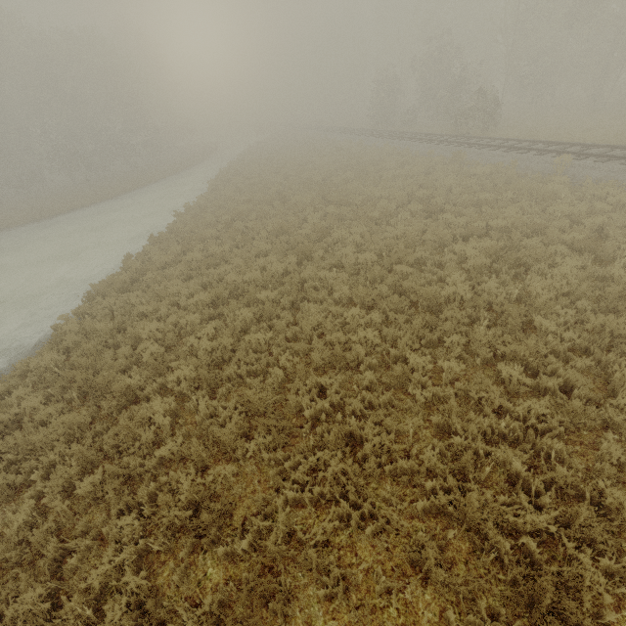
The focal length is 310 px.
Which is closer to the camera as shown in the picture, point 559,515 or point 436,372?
point 559,515

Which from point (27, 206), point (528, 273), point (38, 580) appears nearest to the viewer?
point (38, 580)

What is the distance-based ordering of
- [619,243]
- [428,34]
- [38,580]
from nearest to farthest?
[38,580] < [619,243] < [428,34]

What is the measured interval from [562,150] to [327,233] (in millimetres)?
12290

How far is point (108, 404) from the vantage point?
6625 mm

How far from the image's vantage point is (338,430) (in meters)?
5.37

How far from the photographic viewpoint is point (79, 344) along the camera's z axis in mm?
9039

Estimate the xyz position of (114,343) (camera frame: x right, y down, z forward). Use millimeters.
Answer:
(-5725, 891, 9047)

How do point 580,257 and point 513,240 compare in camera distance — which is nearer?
point 580,257

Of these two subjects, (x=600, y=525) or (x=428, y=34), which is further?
(x=428, y=34)

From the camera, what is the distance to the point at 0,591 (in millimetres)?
4215

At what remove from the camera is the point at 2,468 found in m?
6.01

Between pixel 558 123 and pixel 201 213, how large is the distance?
26060 mm

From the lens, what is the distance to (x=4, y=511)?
18.1 ft

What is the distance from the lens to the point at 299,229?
14.5 metres

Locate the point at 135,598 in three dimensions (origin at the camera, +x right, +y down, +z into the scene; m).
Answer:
(-2.23, 3.57, 3.92)

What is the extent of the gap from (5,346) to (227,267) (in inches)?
311

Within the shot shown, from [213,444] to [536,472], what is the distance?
5.34 meters

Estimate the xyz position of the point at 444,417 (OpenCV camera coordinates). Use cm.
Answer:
(220, 174, 524)

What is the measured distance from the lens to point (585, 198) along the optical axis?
466 inches

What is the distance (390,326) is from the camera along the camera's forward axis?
25.5ft
